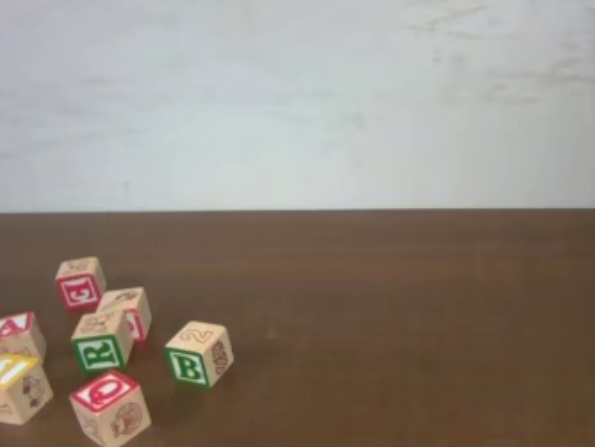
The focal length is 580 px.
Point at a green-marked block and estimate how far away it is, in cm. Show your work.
Location: (195, 362)
Edge pixels: (175, 378), (225, 329)
Apparent size = sqrt((225 - 175)^2 + (378 - 329)^2) = 70 px
Actual size ≈ 4.7 cm
Depth = focal length * actual size / apparent size = 580 * 4.7 / 70 = 38.9 cm
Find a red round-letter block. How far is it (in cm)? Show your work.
Location: (111, 410)
Edge pixels: (81, 428), (142, 392)
Apparent size = sqrt((142 - 81)^2 + (428 - 392)^2) = 71 px
Actual size ≈ 4.1 cm
Depth = focal length * actual size / apparent size = 580 * 4.1 / 71 = 33.5 cm
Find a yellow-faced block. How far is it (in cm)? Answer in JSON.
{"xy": [9, 387], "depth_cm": 34.8}
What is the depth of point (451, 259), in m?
0.524
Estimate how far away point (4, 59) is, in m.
0.590
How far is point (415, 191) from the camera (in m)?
0.619
